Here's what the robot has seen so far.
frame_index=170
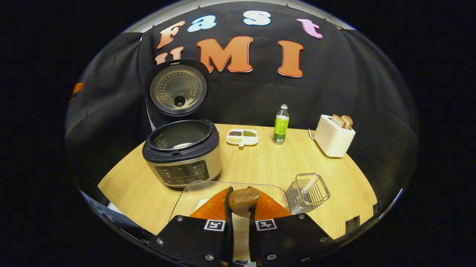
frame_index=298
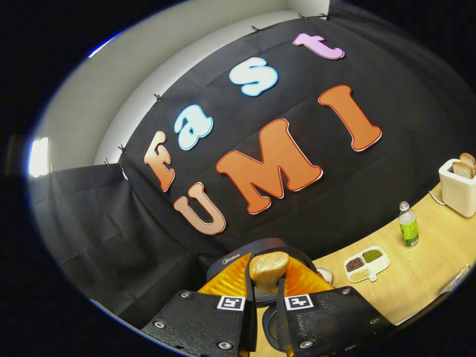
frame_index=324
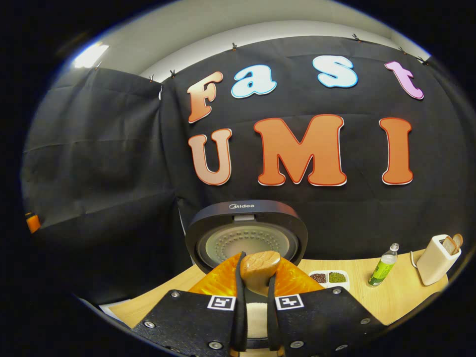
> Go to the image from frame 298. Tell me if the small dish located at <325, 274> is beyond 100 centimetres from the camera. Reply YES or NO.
NO.
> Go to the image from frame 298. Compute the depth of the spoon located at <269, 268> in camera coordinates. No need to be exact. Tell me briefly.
Looks like 9 centimetres.
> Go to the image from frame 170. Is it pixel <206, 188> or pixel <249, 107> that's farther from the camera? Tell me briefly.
pixel <249, 107>
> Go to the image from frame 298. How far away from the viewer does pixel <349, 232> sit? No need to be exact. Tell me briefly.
Depth: 54 centimetres.
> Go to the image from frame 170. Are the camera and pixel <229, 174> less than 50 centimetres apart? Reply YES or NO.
YES.
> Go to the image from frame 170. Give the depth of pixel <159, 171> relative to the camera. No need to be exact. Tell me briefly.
23 centimetres, roughly.
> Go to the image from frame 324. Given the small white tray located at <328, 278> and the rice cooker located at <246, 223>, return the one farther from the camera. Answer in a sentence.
The small white tray lies farther out.
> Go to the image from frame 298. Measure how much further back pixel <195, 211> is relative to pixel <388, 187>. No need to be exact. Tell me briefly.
44 centimetres, approximately.
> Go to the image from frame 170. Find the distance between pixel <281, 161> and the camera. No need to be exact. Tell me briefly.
Roughly 43 centimetres from the viewpoint.
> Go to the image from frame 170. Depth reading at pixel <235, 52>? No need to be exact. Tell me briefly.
55 centimetres or so.
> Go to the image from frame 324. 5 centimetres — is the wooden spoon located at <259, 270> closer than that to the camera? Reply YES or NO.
NO.
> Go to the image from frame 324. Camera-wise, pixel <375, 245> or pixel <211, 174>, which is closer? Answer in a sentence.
That's pixel <375, 245>.
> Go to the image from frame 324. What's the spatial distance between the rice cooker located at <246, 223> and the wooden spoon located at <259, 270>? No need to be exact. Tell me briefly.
Somewhere around 16 centimetres.
